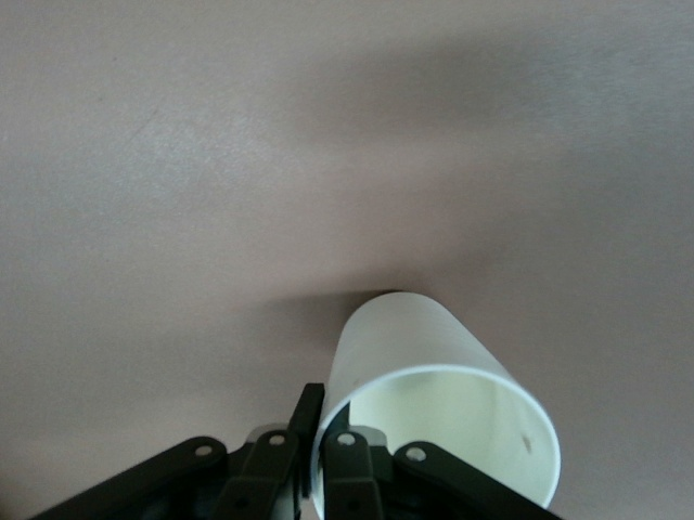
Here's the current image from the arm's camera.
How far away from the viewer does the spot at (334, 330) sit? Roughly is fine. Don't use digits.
two hundred millimetres
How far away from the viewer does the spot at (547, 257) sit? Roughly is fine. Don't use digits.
one hundred eighty-seven millimetres
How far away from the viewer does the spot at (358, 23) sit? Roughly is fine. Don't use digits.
one hundred sixty-one millimetres
